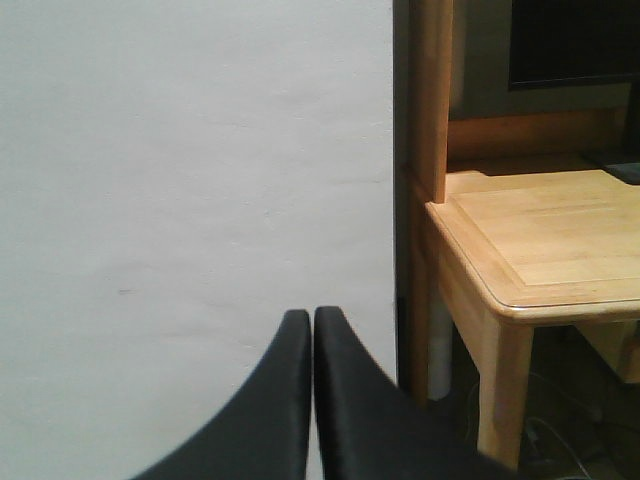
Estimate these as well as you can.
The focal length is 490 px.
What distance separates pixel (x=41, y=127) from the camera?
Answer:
0.720 meters
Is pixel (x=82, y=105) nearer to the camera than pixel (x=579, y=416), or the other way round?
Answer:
pixel (x=82, y=105)
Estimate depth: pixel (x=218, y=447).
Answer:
0.065 meters
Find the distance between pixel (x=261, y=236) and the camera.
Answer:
0.793 meters
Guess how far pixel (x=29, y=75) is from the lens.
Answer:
0.692 meters
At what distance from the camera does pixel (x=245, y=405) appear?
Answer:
0.078 meters
